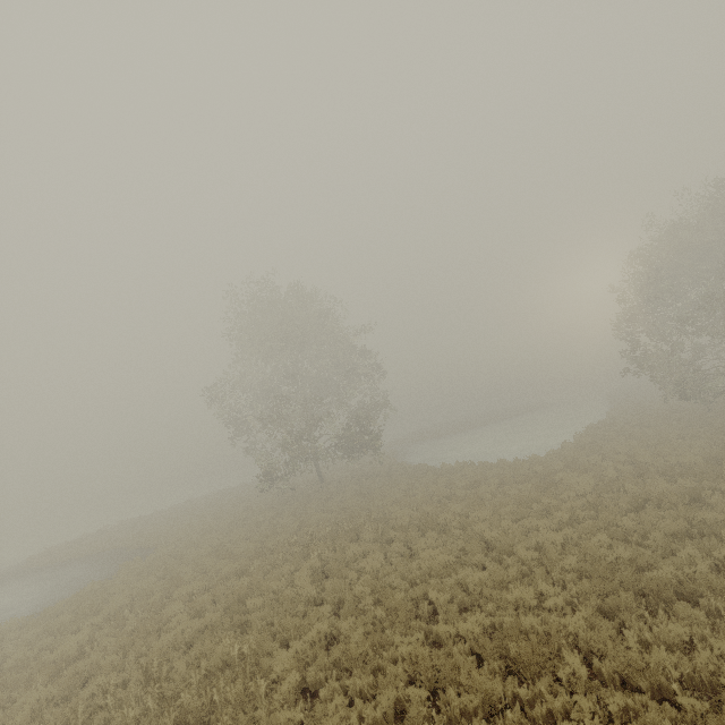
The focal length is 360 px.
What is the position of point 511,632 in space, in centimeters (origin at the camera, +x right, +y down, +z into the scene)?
(300, 543, 729)

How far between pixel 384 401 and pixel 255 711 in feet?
82.1

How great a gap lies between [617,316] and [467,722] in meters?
29.9

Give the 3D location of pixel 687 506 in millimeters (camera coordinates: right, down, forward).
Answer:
(9513, 4233, 10625)

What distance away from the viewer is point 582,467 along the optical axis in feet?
58.8

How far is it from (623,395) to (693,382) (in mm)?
24099

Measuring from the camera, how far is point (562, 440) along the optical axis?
29891 millimetres

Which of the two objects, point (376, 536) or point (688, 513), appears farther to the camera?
point (376, 536)

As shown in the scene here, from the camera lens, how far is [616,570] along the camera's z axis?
8.74 metres

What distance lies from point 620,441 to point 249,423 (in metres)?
26.9

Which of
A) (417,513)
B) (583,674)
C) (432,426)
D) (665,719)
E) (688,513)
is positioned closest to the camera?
(665,719)

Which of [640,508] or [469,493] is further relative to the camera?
[469,493]

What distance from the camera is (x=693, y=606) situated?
24.8ft

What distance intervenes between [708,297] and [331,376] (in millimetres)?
25481

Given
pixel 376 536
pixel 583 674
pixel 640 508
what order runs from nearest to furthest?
pixel 583 674
pixel 640 508
pixel 376 536

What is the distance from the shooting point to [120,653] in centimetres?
1019

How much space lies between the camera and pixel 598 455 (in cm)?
1958

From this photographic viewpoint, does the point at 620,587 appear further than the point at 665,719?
Yes

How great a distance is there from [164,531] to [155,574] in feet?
40.2

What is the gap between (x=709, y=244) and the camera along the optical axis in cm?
2234

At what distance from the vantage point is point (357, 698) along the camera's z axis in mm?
7109

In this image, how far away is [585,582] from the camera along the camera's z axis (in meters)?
8.31

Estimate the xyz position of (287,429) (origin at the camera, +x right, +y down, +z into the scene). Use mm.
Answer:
(-5406, 4837, 26016)
